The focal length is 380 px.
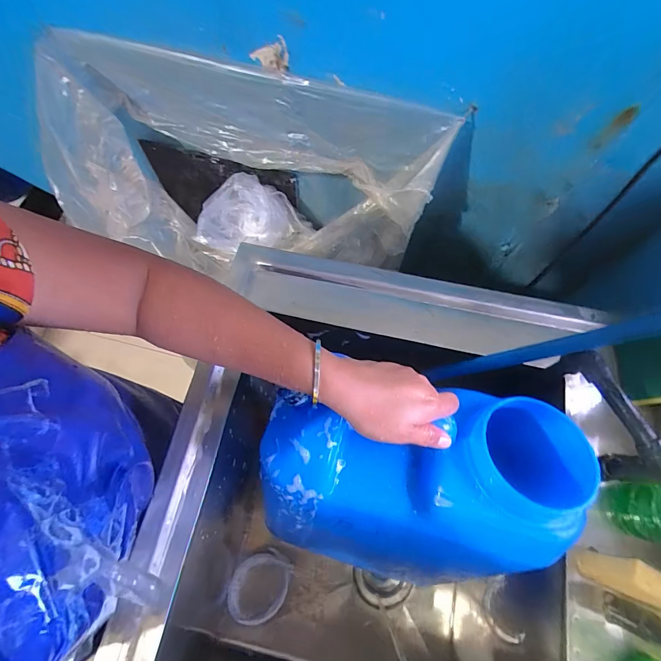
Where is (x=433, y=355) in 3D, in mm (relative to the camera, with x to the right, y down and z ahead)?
(146, 35, 531)

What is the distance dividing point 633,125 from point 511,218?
0.691 feet

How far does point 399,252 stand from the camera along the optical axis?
620 millimetres

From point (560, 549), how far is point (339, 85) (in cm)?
58.2

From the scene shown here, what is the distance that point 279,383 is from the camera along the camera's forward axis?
34.5cm

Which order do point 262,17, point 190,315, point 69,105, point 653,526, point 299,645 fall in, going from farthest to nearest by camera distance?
point 299,645
point 69,105
point 262,17
point 653,526
point 190,315

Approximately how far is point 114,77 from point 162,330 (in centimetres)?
51.0

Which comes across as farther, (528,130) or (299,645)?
(299,645)

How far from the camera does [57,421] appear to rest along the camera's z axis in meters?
0.253

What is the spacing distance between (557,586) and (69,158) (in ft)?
3.489

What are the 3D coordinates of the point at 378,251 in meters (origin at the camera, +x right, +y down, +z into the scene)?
(0.083, -0.135, 0.647)

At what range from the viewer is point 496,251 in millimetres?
711

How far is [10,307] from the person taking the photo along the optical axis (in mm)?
240

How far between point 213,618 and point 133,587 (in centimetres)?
56.9

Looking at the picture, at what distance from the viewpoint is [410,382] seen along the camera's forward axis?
0.341 meters

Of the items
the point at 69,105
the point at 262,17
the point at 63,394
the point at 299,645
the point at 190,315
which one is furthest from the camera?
the point at 299,645

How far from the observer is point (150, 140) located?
2.255ft

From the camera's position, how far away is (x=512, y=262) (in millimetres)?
709

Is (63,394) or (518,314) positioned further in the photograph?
(518,314)

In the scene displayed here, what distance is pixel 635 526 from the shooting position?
423 mm

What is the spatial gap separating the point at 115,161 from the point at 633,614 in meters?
0.894

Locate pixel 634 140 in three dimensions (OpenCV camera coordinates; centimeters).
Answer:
(37.8, -23.6, 46.7)
